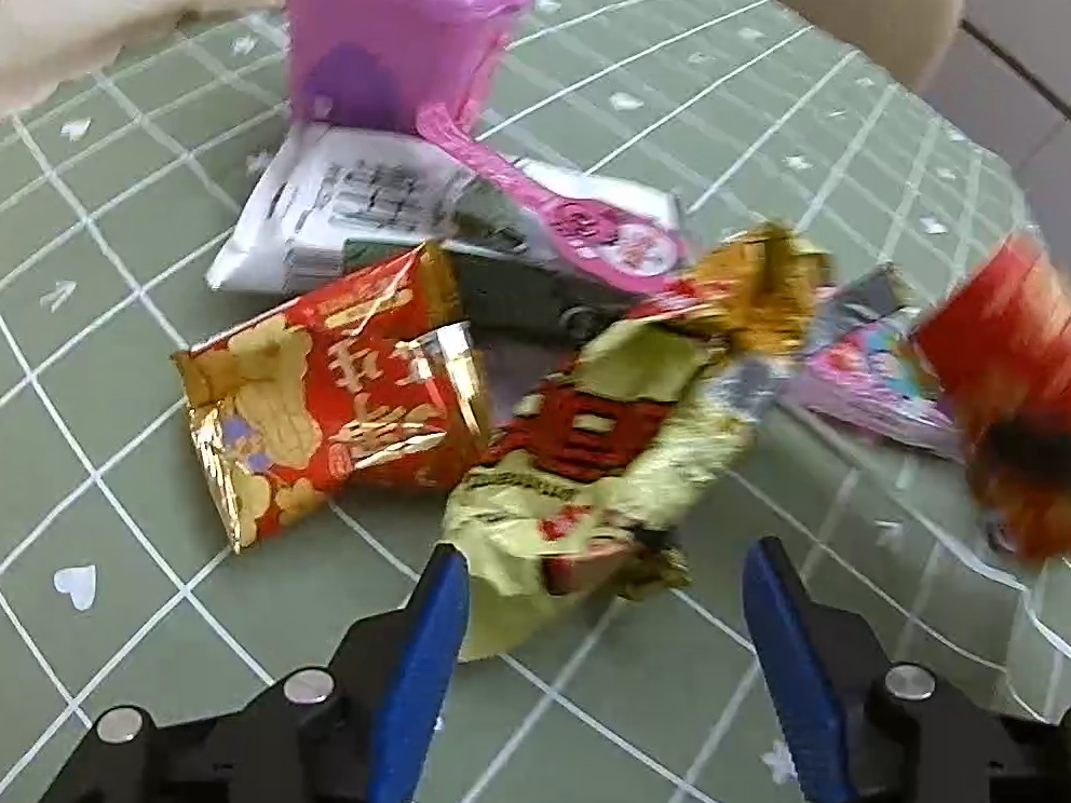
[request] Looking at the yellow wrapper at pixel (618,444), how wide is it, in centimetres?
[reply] 4.8 centimetres
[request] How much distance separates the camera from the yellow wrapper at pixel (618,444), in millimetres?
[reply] 166 millimetres
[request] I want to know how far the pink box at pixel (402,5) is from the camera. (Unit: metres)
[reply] 0.179 metres
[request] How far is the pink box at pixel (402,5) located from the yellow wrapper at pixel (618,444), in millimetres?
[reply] 154 millimetres
